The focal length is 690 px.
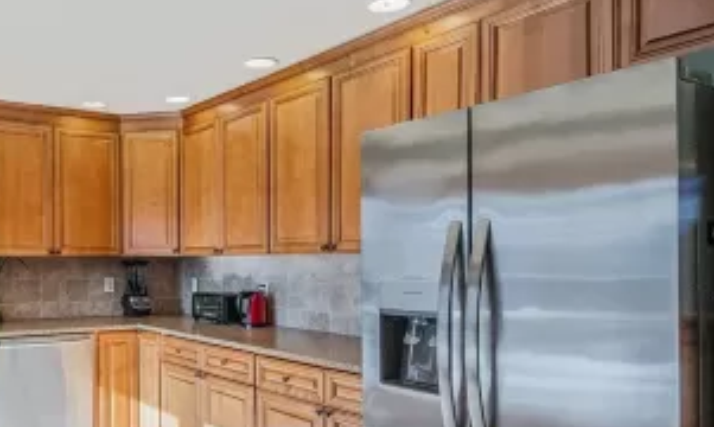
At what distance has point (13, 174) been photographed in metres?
3.96

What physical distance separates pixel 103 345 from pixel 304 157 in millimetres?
1797

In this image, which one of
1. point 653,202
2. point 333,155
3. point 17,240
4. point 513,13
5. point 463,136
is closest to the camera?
point 653,202

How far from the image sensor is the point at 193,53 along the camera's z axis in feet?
10.7

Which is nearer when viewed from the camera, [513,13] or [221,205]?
[513,13]

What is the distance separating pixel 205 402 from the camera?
144 inches

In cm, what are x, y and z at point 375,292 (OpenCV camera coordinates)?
(3, 27, 233)

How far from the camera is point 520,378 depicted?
1913 mm

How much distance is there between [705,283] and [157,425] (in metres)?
3.24

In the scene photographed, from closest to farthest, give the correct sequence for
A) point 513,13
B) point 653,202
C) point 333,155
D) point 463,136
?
point 653,202 → point 463,136 → point 513,13 → point 333,155

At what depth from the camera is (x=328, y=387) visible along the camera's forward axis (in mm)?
2940

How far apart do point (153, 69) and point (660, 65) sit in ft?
8.22

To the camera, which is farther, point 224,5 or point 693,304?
point 224,5

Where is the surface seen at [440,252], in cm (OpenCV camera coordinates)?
(21, 12, 213)

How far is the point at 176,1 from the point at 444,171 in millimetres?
1264

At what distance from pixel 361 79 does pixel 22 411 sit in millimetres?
2675

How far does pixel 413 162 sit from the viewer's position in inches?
87.3

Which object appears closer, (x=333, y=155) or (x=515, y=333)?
(x=515, y=333)

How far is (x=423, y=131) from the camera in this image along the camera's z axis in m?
2.20

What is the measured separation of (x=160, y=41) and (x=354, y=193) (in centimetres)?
113

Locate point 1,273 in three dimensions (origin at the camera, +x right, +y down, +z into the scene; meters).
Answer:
(-2.40, 0.40, 4.18)

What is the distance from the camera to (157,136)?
4.45 meters

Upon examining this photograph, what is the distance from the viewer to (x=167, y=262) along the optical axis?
4.99m
